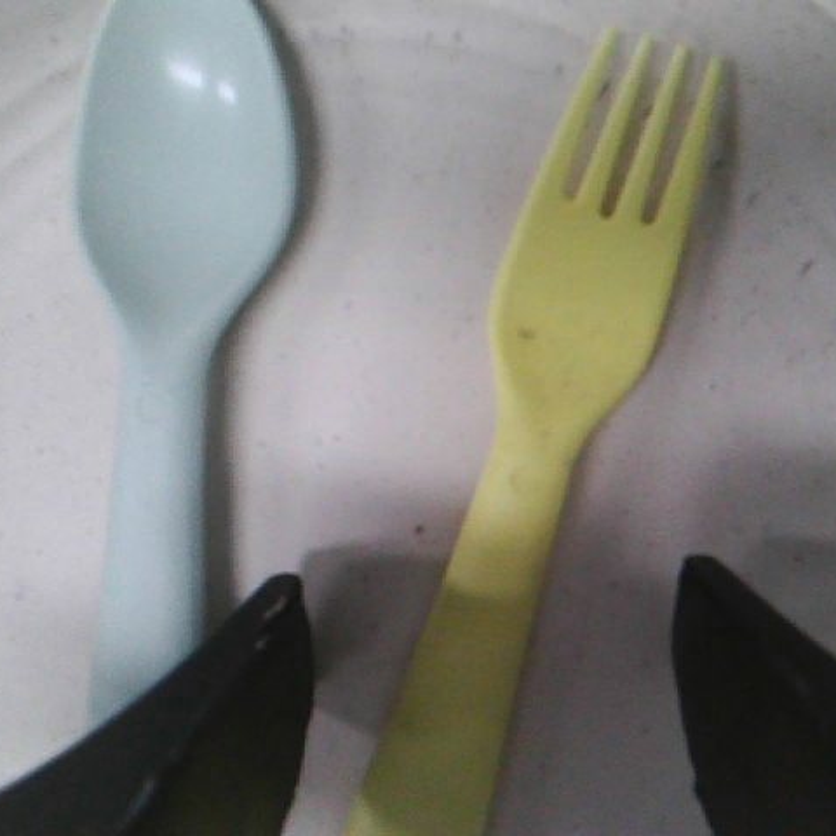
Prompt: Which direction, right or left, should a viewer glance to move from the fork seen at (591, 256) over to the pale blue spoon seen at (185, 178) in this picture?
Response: Left

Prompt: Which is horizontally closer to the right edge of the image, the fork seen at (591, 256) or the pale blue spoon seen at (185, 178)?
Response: The fork

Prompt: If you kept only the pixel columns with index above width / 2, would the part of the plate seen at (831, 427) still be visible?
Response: Yes

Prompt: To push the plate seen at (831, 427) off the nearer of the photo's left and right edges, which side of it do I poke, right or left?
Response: Left

